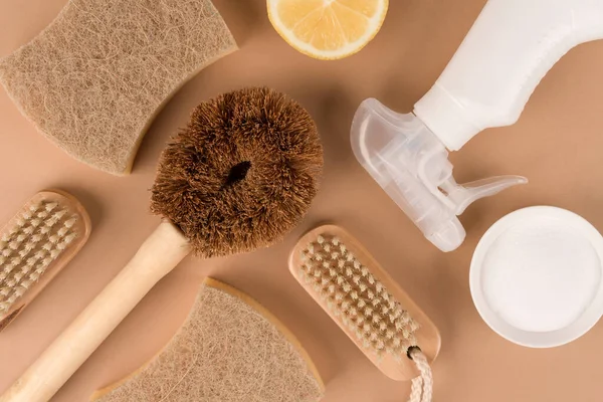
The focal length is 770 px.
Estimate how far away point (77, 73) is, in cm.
38.8
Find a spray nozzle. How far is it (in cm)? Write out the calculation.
Pixel: (417, 171)
Endpoints: (357, 113), (463, 229)
Size in the image = √((463 − 357)² + (229 − 113)²) = 157 px
Real size ≈ 7.9 cm
Distance = focal length × real size / size in the image = 770 × 7.9 / 157 = 38.7 cm
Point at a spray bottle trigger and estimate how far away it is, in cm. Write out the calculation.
Pixel: (476, 189)
Endpoints: (448, 196), (527, 179)
Size in the image = √((527 − 448)² + (196 − 179)²) = 81 px
Real size ≈ 4.0 cm
Distance = focal length × real size / size in the image = 770 × 4.0 / 81 = 38.0 cm
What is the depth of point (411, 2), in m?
0.41
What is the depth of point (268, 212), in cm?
36.9
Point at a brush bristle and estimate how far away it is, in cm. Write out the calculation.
Pixel: (239, 173)
Endpoints: (181, 229), (304, 109)
Size in the image = √((304 − 181)² + (229 − 109)²) = 172 px
Real size ≈ 8.2 cm
Distance = focal length × real size / size in the image = 770 × 8.2 / 172 = 36.7 cm
